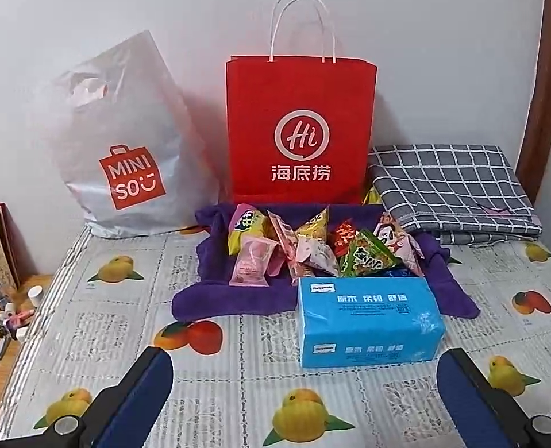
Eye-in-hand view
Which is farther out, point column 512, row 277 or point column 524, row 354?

point column 512, row 277

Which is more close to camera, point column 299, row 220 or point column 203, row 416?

point column 203, row 416

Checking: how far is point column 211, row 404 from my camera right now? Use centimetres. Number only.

30.9

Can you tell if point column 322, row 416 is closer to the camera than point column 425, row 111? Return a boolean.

true

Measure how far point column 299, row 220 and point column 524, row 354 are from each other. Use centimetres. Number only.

39.8

